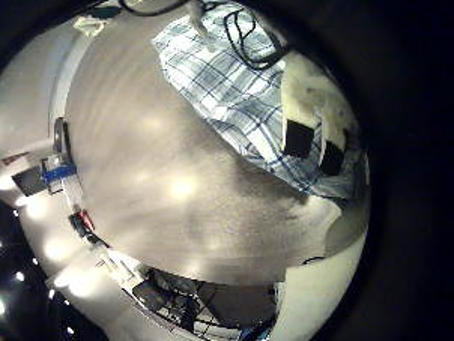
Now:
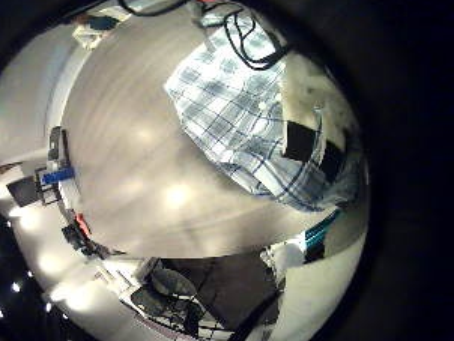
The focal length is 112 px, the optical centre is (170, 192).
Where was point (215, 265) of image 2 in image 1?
hidden
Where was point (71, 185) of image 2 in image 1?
[73, 181]
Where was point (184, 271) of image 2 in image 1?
hidden
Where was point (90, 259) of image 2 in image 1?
[95, 246]
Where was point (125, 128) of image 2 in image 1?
[126, 126]
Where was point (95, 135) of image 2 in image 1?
[94, 131]
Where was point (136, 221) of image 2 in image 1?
[139, 233]
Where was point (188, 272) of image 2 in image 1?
hidden
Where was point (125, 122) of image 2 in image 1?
[126, 118]
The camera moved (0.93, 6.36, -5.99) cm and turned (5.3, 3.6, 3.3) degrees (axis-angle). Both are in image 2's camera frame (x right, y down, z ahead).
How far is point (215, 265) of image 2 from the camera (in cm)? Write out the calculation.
Match in image 1: hidden, so can't triangulate
Estimated depth: about 116.2 cm
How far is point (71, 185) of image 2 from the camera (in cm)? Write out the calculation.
Match in image 1: (73, 181)
Lens distortion: too large to triangulate
Estimated depth: about 60.1 cm
